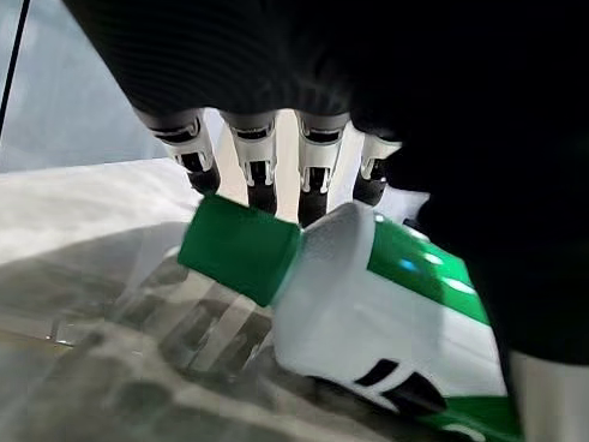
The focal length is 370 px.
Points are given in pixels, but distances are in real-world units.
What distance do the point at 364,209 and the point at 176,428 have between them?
0.08m

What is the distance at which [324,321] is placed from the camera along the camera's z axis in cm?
9.9

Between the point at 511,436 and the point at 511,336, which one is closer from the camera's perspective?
the point at 511,336

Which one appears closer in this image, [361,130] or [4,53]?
[361,130]

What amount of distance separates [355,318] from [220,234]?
5.4 centimetres

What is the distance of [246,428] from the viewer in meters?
0.10

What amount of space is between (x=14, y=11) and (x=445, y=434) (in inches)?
22.29

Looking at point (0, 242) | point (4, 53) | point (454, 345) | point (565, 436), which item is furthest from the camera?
point (4, 53)

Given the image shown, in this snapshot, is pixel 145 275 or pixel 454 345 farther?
pixel 145 275

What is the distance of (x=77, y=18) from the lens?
0.224 feet

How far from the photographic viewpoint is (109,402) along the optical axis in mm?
95

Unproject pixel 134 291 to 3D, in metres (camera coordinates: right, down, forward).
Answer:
(-0.064, 0.028, 0.148)

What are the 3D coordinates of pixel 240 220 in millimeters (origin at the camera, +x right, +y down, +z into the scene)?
(-18, 0, 128)

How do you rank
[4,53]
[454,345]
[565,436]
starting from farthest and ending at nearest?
[4,53], [454,345], [565,436]

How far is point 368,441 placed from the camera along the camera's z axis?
0.347 ft

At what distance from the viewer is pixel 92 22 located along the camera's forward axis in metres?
0.07

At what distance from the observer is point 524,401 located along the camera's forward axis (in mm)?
70

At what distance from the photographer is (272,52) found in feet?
0.23

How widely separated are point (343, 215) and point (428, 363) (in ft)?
0.16

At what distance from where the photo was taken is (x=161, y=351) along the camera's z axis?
0.393 feet

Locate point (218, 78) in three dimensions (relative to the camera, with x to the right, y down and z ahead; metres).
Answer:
(-0.015, -0.028, 0.079)

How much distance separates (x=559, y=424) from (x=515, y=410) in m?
0.01

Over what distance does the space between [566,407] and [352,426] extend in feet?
0.21
